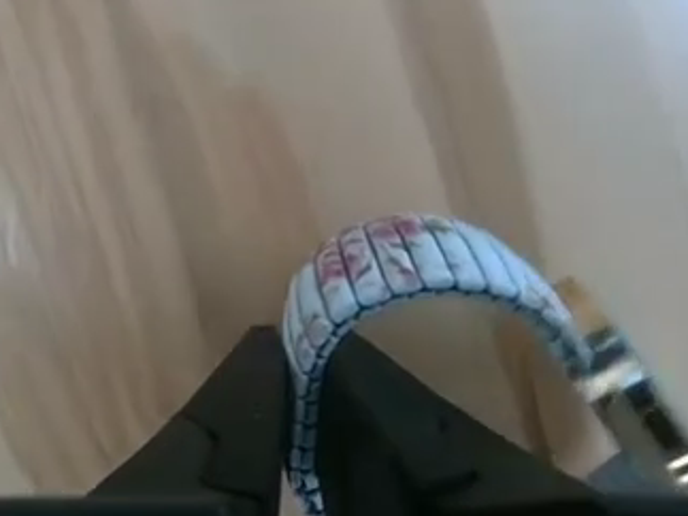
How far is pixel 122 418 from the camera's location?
11.4 cm

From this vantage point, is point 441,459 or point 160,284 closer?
point 441,459

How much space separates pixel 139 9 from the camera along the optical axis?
110 millimetres

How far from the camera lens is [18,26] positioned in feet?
0.344

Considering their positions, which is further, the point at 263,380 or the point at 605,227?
the point at 605,227

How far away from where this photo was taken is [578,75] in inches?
5.16

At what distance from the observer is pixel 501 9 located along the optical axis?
0.127 m

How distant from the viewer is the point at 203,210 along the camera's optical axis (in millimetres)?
115

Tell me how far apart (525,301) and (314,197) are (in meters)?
0.040

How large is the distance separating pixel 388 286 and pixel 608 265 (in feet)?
0.200

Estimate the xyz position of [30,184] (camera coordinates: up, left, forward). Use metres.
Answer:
(0.012, 0.052, 0.107)

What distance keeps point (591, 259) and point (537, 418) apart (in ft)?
0.101

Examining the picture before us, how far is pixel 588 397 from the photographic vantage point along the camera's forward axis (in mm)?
113

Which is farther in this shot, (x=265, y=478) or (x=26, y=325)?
(x=26, y=325)

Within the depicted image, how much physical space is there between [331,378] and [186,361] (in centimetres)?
3.7

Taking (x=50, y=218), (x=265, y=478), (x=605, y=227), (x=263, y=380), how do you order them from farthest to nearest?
(x=605, y=227)
(x=50, y=218)
(x=263, y=380)
(x=265, y=478)

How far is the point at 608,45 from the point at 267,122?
0.065 meters

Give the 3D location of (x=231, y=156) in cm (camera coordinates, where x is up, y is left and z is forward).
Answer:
(1.7, 1.9, 11.6)

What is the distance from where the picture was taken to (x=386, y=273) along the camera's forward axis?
9.2 centimetres

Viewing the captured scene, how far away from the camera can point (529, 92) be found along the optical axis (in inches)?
5.07

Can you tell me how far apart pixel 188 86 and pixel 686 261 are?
0.320ft

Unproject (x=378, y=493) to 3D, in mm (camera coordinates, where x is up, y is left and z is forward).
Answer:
(-24, -3, 72)

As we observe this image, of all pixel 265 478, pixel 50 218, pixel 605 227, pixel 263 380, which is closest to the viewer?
pixel 265 478
